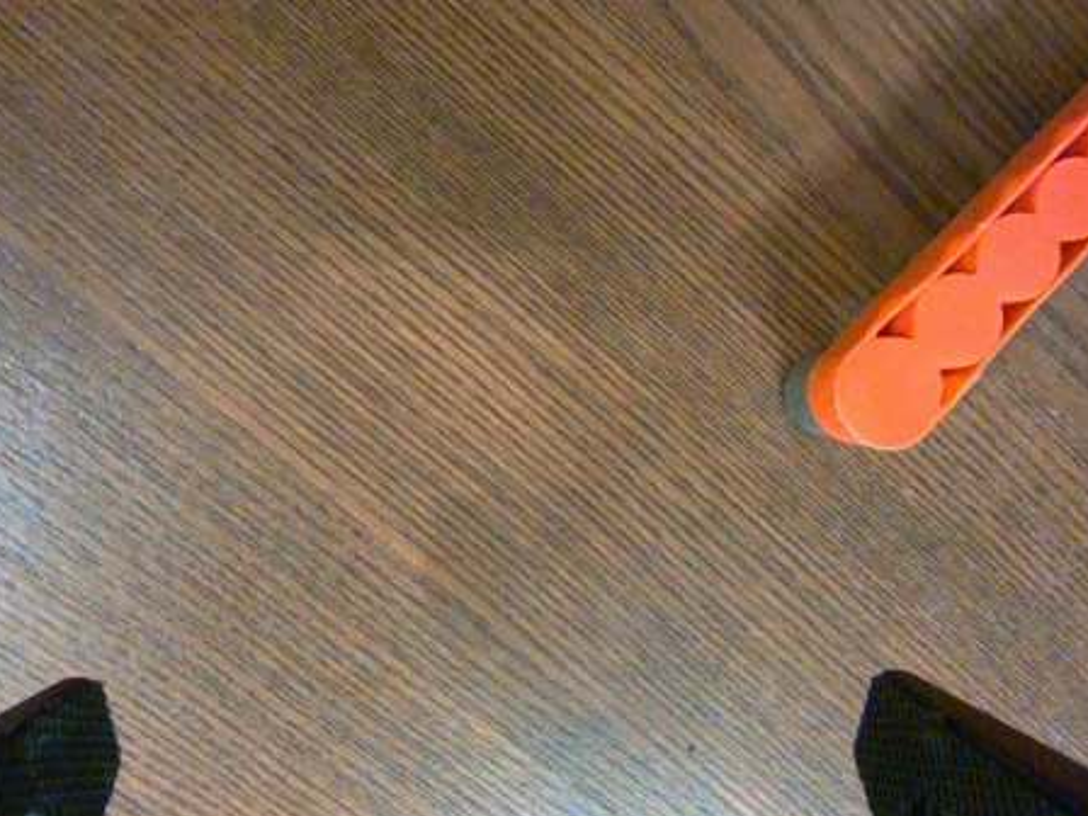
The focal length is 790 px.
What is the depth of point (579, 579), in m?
0.147
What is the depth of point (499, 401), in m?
0.143
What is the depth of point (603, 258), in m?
0.143
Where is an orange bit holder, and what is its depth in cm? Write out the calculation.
Location: (870, 392)
Edge pixels: (998, 177), (1080, 260)
Apparent size = sqrt((1080 - 998)**2 + (260 - 177)**2) = 117 px
Real size ~ 1.9 cm
Depth = focal length * real size / apparent size = 790 * 1.9 / 117 = 12.8 cm
